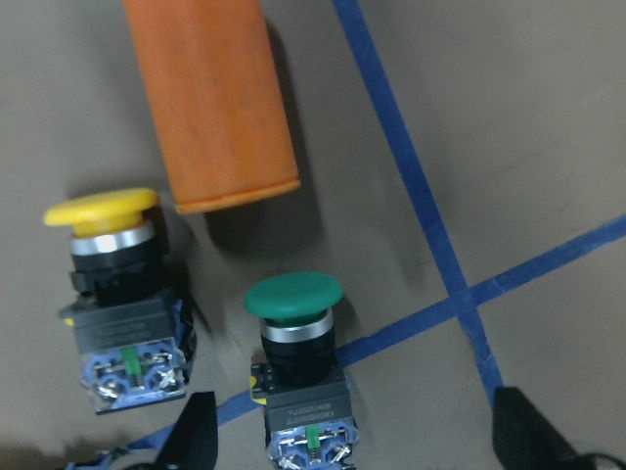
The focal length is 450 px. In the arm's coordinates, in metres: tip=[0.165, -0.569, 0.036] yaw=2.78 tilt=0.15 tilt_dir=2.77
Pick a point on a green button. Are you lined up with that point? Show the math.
Green button: at (297, 338)
Going straight down, the gripper lands at: (340, 377)
Error right in the image ≈ -0.017 m
Error up in the image ≈ 0.018 m
Image right, in the arm's axes = (cos(yaw), sin(yaw)) = (cos(2.78), sin(2.78)) = (-0.935, 0.354)
Image up, in the arm's axes = (-sin(yaw), cos(yaw)) = (-0.354, -0.935)
Move = error right * image right + error up * image up = -0.017 * (-0.935, 0.354) + 0.018 * (-0.354, -0.935) = (0.010, -0.023) m
Goal = tip + move = (0.165, -0.569) + (0.010, -0.023) = (0.175, -0.592) m
Length of the move = sqrt(0.010^2 + (-0.023)^2) = 0.025 m
Lined up (within 0.02 m)? 0.025 >= 0.02, so no
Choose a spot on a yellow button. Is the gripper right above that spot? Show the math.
Yellow button: at (113, 284)
Going straight down, the gripper lands at: (340, 377)
Error right in the image ≈ -0.081 m
Error up in the image ≈ 0.042 m
Image right, in the arm's axes = (cos(yaw), sin(yaw)) = (cos(2.78), sin(2.78)) = (-0.935, 0.354)
Image up, in the arm's axes = (-sin(yaw), cos(yaw)) = (-0.354, -0.935)
Move = error right * image right + error up * image up = -0.081 * (-0.935, 0.354) + 0.042 * (-0.354, -0.935) = (0.061, -0.068) m
Goal = tip + move = (0.165, -0.569) + (0.061, -0.068) = (0.226, -0.637) m
Length of the move = sqrt(0.061^2 + (-0.068)^2) = 0.091 m
Lined up (within 0.02 m)? 0.091 >= 0.02, so no
